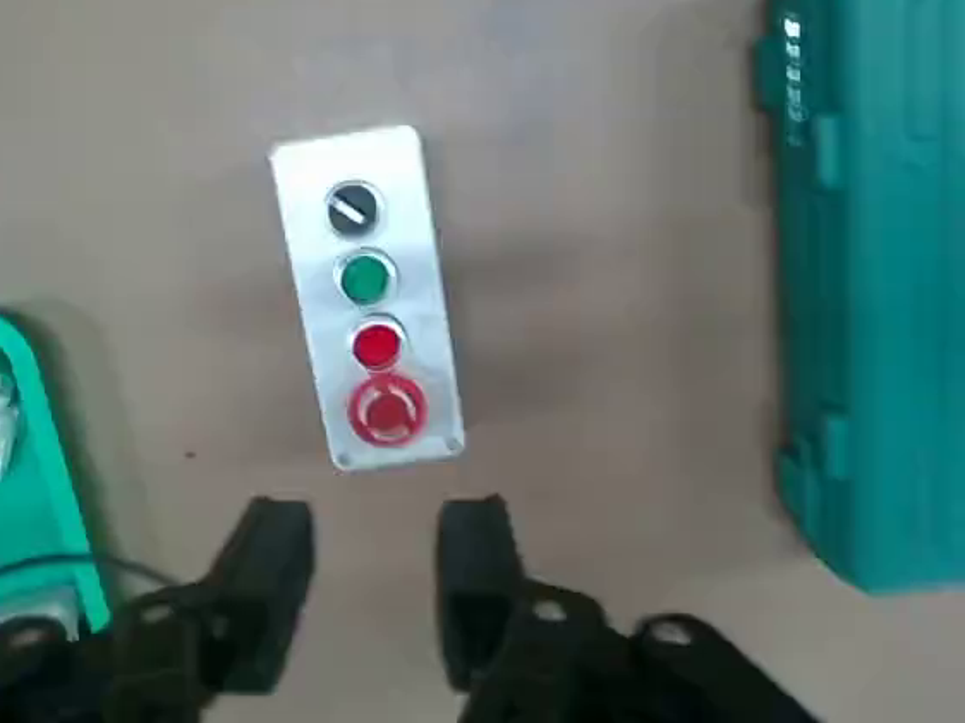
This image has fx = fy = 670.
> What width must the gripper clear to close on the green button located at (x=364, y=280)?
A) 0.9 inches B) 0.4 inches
A
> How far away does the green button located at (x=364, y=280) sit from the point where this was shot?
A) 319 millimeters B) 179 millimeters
A
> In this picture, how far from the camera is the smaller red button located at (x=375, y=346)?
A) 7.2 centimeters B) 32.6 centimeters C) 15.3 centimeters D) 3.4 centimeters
B
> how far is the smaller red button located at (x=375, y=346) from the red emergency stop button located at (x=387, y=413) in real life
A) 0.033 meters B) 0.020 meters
A
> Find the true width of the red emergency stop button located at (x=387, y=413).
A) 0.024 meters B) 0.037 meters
B
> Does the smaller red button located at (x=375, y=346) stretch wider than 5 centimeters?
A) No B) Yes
A
